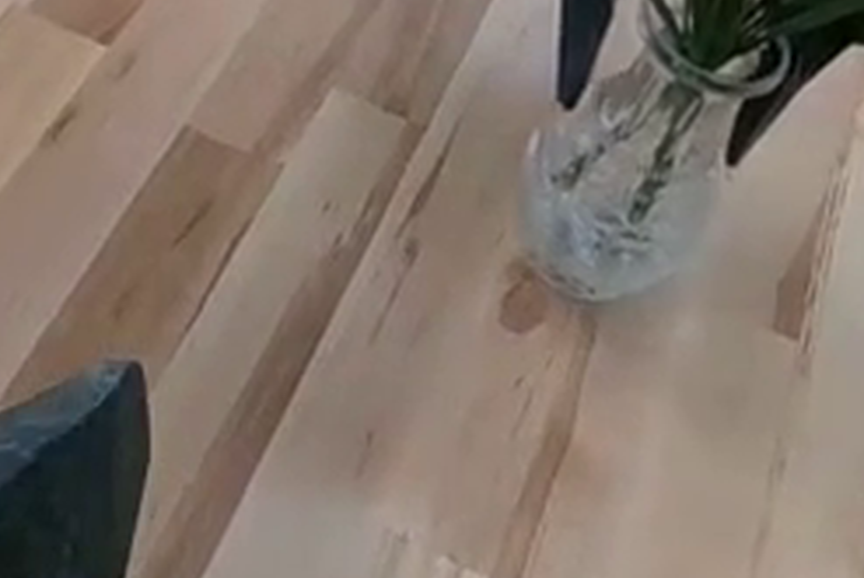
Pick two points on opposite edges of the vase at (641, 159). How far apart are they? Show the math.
True span ~ 6.8 cm
Edge pixels: (555, 120), (717, 194)
Span in the image = sqrt((717 - 555)**2 + (194 - 120)**2) = 178 px
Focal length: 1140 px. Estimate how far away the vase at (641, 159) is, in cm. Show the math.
Depth = focal length * true span / span in the image = 1140 * 6.8 / 178 = 43.6 cm
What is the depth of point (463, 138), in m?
0.49
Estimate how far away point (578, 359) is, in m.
0.44
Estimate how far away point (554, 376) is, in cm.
43.7
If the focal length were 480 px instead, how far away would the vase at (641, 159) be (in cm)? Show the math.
Depth = focal length * true span / span in the image = 480 * 6.8 / 178 = 18.3 cm
